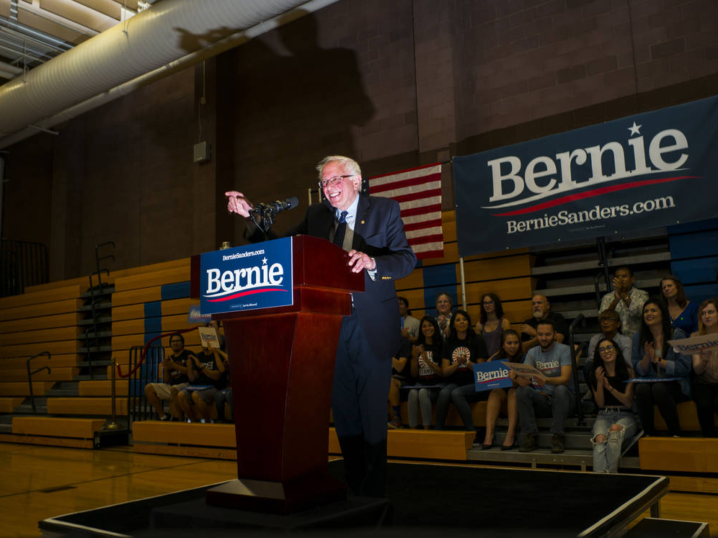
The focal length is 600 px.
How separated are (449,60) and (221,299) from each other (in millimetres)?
5981

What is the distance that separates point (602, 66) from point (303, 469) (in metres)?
5.97

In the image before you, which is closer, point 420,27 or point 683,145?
point 683,145

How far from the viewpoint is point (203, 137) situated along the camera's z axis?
941 centimetres

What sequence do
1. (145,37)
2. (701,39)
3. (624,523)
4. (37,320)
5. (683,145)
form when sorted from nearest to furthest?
(624,523), (683,145), (701,39), (145,37), (37,320)

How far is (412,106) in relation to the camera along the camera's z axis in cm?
751

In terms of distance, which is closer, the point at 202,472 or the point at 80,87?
the point at 202,472

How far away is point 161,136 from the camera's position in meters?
10.2

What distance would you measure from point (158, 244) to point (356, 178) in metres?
8.53

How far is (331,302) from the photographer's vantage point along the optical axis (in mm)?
1813

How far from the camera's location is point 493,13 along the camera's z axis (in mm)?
7074

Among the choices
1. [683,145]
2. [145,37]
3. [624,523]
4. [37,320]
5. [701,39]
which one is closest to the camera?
[624,523]

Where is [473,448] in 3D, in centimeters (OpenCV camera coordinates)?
(88, 138, 461)

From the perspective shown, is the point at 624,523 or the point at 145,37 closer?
the point at 624,523

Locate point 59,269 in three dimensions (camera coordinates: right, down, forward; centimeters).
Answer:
(-569, 1, 1135)

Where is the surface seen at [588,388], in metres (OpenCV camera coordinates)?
(1.88, 0.98, 4.94)

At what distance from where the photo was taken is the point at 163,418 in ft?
22.3

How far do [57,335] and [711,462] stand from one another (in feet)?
31.6

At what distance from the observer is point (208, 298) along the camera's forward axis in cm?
185

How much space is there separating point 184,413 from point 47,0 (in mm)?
5454

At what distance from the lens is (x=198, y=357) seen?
22.1ft

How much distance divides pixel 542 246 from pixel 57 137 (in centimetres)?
990

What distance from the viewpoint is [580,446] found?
173 inches
